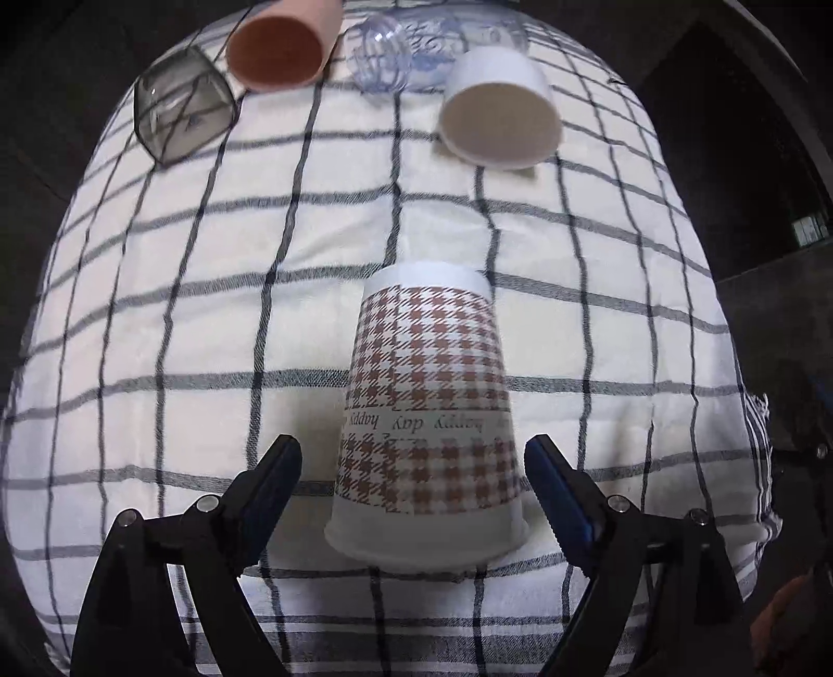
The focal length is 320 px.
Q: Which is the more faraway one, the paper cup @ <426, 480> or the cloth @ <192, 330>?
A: cloth
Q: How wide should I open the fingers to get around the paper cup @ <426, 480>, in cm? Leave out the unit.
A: 5.4
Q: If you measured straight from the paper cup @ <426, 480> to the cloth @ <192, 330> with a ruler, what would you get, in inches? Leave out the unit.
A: 5.5
